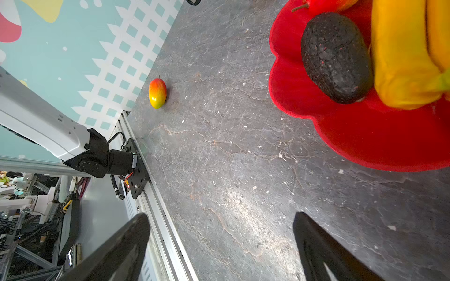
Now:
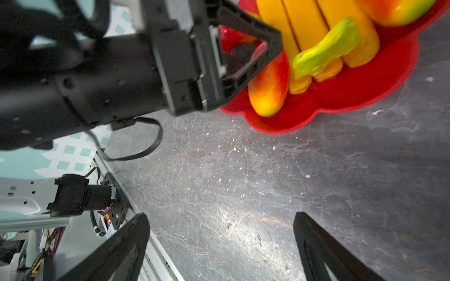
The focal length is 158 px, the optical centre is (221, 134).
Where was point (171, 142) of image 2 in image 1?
[199, 124]
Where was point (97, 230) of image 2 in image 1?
[117, 192]
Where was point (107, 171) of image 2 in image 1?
[130, 136]
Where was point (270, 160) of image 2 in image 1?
[331, 186]
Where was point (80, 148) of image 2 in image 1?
[107, 107]
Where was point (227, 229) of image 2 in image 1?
[256, 248]
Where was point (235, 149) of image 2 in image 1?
[280, 156]
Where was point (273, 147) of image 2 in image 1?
[340, 171]
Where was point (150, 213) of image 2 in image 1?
[168, 195]
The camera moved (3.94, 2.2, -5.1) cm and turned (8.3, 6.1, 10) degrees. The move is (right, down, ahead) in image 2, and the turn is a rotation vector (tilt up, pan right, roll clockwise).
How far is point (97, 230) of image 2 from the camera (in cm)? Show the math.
In image 1: (117, 192)
Lens distortion: small, but non-square pixels can throw off triangulation
Estimated depth ≈ 45.6 cm
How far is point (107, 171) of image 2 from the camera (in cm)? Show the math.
In image 1: (130, 136)
Lens distortion: small
Without the rotation = (130, 136) rotated by (-8.3, -6.1, -10) degrees = (108, 179)
Shift in y = 179 - 171 = 8 px, too small to triangulate
Estimated depth ≈ 54.7 cm
